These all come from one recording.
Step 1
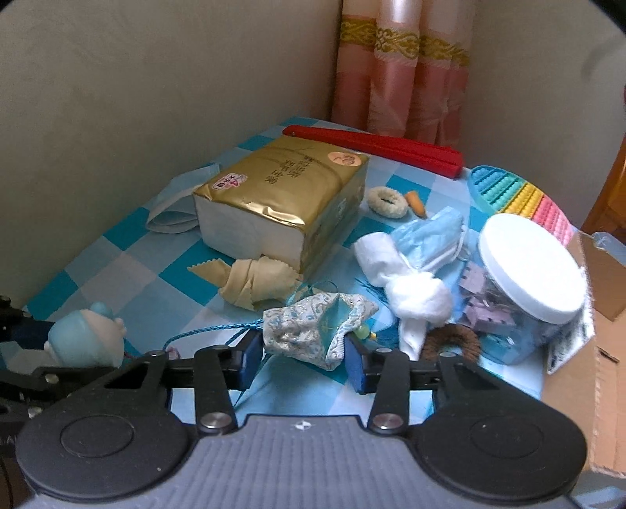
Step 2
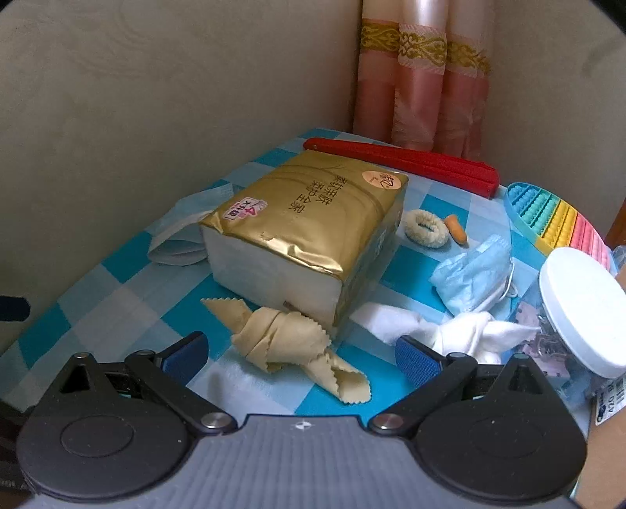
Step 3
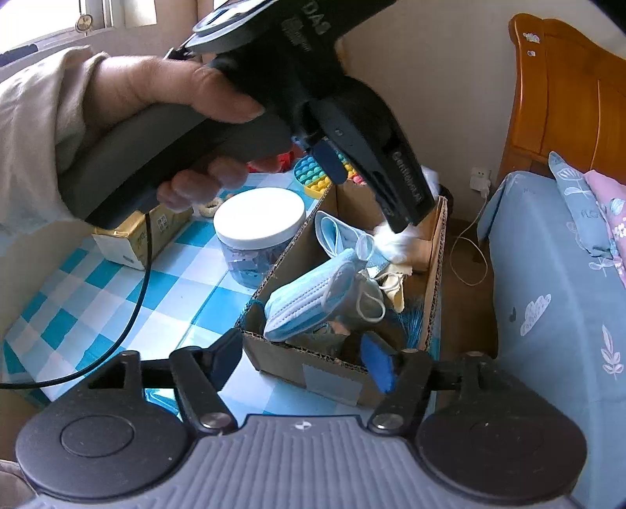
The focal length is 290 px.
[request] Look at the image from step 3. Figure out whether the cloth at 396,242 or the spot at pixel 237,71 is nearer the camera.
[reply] The spot at pixel 237,71.
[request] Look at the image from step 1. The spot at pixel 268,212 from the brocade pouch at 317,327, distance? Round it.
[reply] 9 centimetres.
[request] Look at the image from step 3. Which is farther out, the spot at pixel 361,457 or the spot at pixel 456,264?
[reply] The spot at pixel 456,264.
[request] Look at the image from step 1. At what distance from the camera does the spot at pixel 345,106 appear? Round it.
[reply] 57 centimetres.
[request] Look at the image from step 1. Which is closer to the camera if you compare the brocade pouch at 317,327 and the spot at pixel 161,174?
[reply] The brocade pouch at 317,327.
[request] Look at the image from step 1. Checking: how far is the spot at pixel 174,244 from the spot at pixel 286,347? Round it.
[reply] 17 centimetres.
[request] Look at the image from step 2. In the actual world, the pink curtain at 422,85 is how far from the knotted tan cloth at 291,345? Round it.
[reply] 46 centimetres.
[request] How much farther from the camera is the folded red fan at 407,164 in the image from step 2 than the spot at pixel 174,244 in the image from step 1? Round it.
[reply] 10 centimetres.
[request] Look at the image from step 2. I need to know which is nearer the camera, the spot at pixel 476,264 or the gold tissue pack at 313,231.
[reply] The gold tissue pack at 313,231.
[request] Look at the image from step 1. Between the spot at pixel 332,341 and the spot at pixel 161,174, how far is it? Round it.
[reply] 29 centimetres.
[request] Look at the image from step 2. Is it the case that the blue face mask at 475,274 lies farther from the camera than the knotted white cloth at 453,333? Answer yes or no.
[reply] Yes.
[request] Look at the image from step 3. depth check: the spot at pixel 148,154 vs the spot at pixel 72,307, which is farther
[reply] The spot at pixel 72,307.
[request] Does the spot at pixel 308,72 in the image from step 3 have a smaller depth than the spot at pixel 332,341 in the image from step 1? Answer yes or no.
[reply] Yes.
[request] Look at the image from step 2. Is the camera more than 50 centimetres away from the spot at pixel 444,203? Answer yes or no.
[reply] No.
